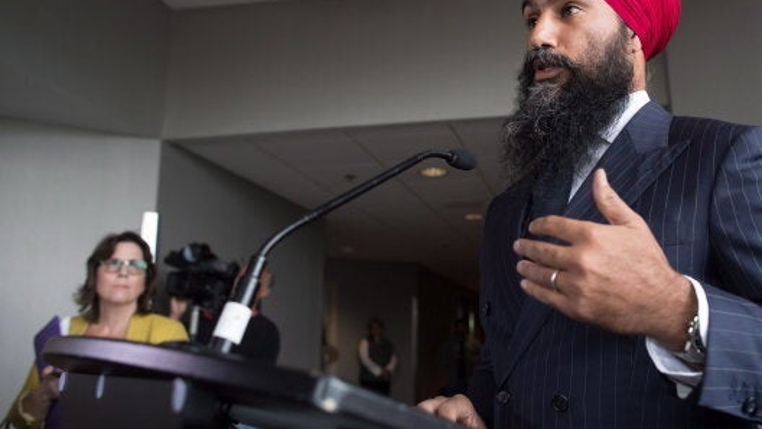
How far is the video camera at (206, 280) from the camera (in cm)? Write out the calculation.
Edges: (163, 260), (234, 287)
True span ≈ 28.6 cm
Span in the image = √((234 − 163)² + (287 − 260)²) = 76 px
Focal length ≈ 710 px
Depth = focal length × true span ÷ span in the image = 710 × 28.6 ÷ 76 = 267.2 cm
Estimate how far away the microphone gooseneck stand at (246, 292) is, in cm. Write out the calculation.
Edges: (212, 346), (470, 152)
True span ≈ 34.8 cm
Span in the image = √((470 − 212)² + (346 − 152)²) = 323 px
Depth = focal length × true span ÷ span in the image = 710 × 34.8 ÷ 323 = 76.5 cm
